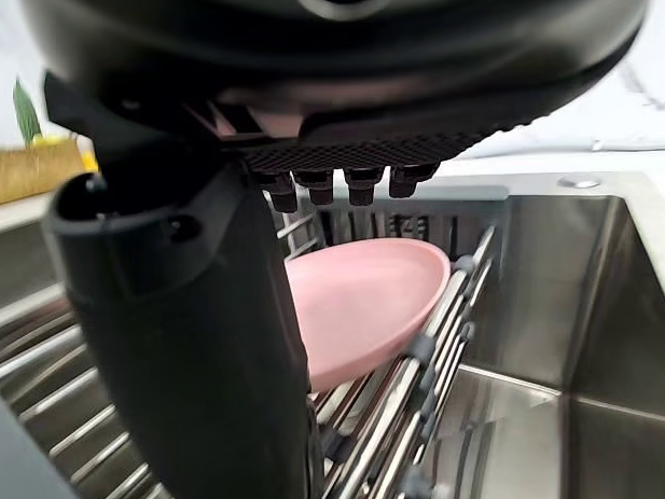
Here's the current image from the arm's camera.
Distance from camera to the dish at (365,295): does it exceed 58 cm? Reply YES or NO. NO.
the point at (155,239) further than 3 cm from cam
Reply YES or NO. YES.
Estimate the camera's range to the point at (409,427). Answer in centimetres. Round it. 17
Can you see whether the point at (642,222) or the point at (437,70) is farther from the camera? point at (642,222)
